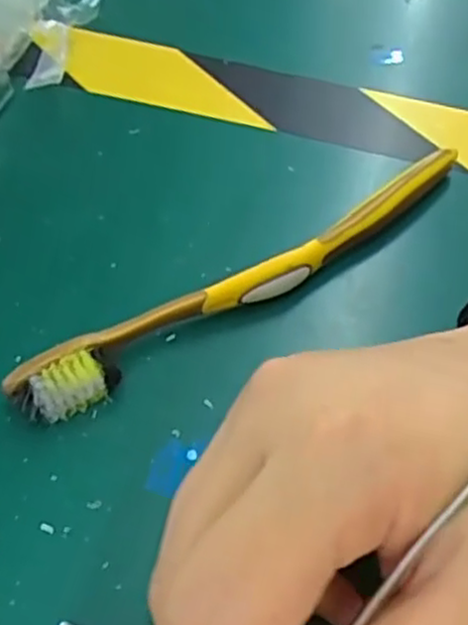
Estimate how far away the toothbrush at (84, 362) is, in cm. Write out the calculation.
Opposite edges: (5, 394), (456, 161)
Actual span across the line of sight ≈ 16.6 cm
Apparent span = sqrt((456 - 5)^2 + (394 - 161)^2) = 508 px
Focal length ≈ 720 px
Depth = focal length * actual span / apparent span = 720 * 16.6 / 508 = 23.5 cm
